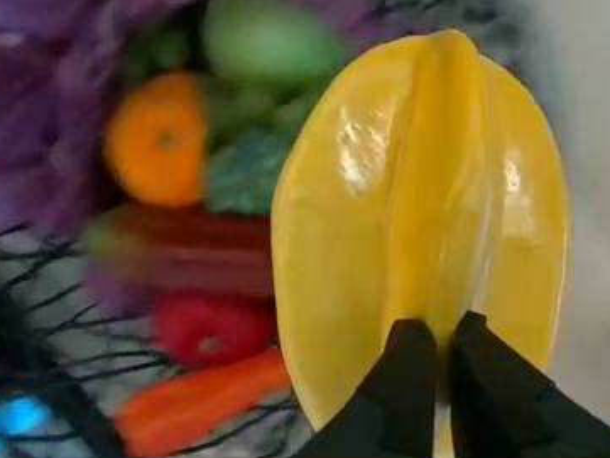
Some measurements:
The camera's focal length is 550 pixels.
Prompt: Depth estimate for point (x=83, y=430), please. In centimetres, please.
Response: about 36.5 centimetres

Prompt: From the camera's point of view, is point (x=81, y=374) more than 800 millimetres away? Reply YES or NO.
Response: NO

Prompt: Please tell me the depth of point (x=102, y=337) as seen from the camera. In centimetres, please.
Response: about 35.9 centimetres

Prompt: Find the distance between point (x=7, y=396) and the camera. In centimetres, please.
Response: about 35.6 centimetres

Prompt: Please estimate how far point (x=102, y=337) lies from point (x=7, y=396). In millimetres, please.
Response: about 64 millimetres

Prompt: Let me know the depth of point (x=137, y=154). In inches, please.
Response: about 11.3 inches

